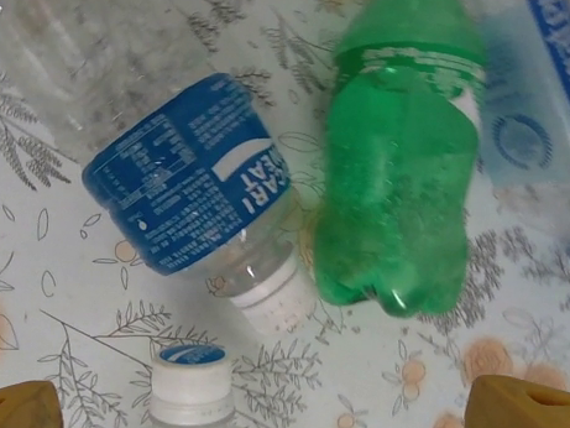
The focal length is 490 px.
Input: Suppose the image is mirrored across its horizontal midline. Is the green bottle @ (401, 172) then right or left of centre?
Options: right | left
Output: right
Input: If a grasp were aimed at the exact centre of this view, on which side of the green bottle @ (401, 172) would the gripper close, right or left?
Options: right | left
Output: left
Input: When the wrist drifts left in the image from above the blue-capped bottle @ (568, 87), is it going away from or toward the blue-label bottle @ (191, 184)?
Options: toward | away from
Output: toward
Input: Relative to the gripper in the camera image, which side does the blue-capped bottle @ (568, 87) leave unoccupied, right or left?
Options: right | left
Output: left
